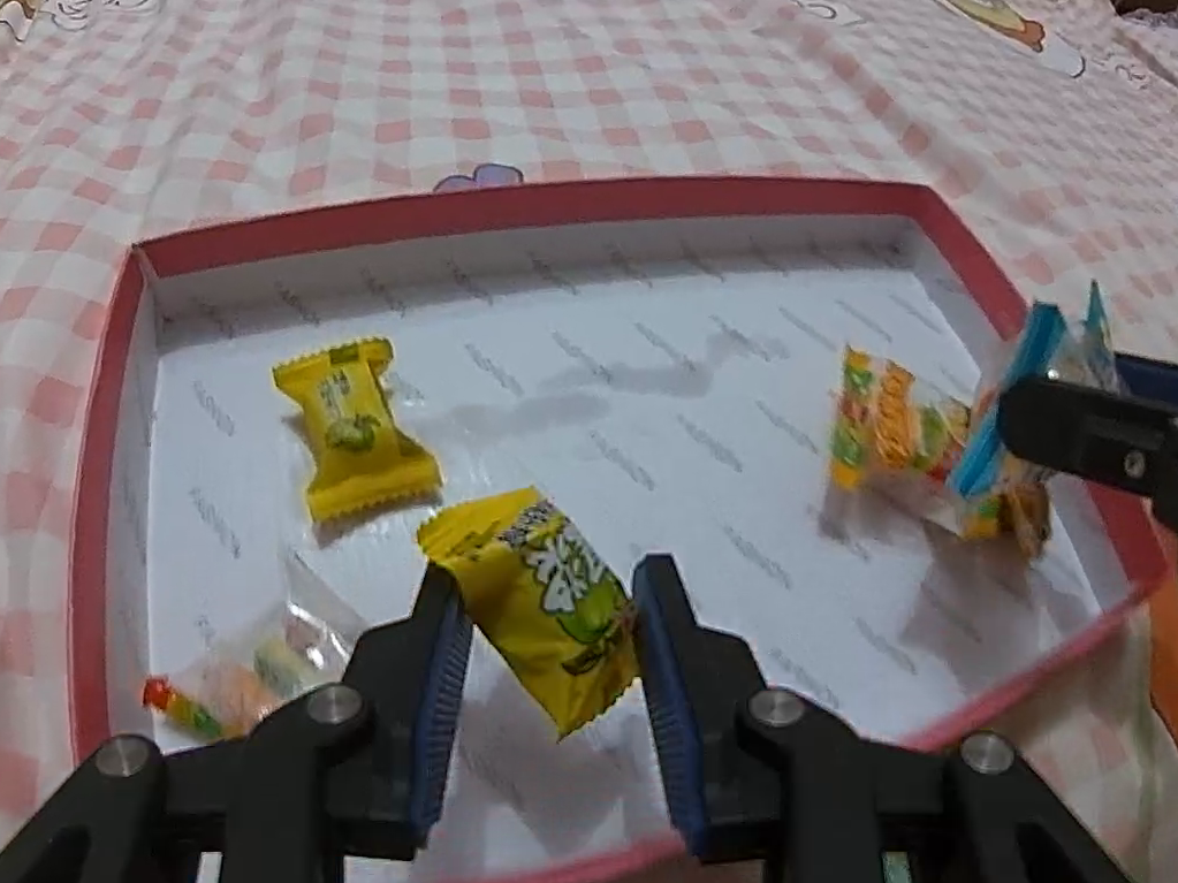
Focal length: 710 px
What's the camera depth reading for the red-rimmed white tray located at (635, 349)? Give it in mm. A rough figure will do. Answer: Roughly 210 millimetres from the viewpoint.
Estimate the yellow candy pack located at (552, 609)'s real width, not how big it looks in the image. Give it in mm. A rough figure will do. Answer: Probably around 22 millimetres.
What's the depth to the yellow candy pack located at (552, 609)? Give it in mm. A rough figure will do. Answer: Estimated at 105 millimetres.
What does the yellow candy pack located at (552, 609) measure lengthwise? Give it in mm. A rough figure will do. Answer: Probably 41 millimetres.
Tell me the distance from the viewpoint to the pink checked bedcover located at (328, 1). Give it in mm. A rough figure will do. Answer: Around 378 millimetres.
